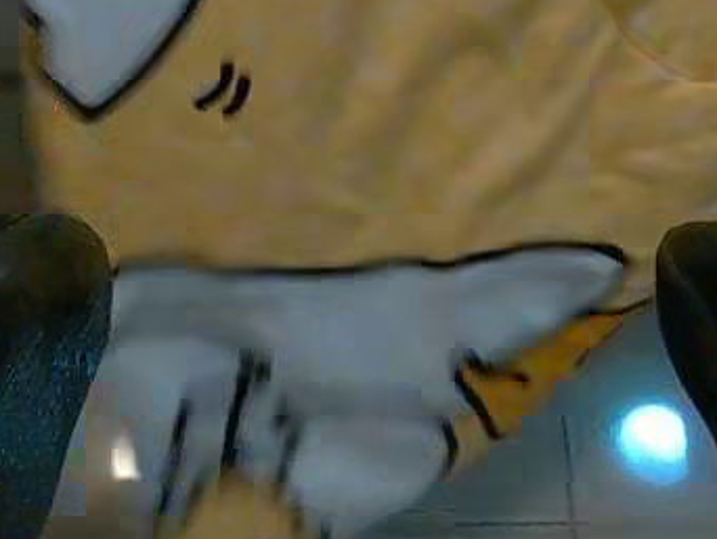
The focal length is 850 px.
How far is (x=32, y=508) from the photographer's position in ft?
0.269

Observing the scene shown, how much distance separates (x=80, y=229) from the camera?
97 millimetres

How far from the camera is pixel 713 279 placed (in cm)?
9.4

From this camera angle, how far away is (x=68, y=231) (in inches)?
3.70

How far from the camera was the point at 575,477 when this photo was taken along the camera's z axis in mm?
742

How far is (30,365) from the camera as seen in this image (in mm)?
78

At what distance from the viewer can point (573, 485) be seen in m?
0.741
